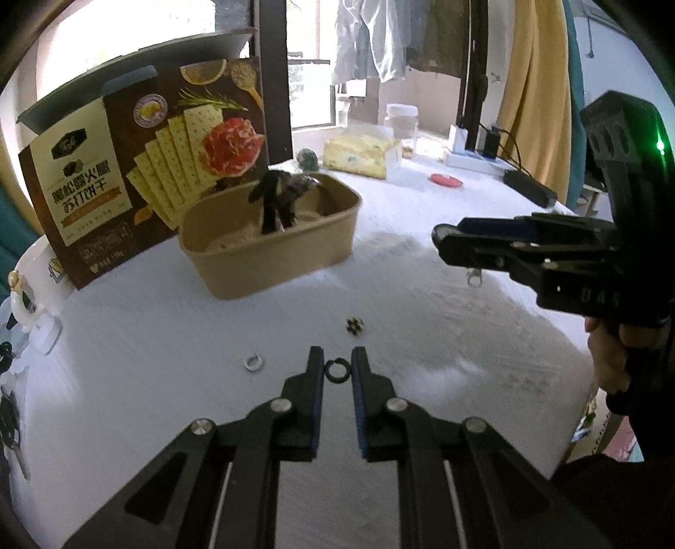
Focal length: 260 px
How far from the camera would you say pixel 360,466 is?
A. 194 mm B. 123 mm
B
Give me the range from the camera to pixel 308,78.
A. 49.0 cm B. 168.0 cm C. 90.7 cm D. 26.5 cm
B
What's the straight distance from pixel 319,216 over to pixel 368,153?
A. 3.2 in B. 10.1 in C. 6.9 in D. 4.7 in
C
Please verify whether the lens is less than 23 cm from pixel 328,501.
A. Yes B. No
A
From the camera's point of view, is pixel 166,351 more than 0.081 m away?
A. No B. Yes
B
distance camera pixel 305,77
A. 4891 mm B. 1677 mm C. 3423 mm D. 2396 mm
B
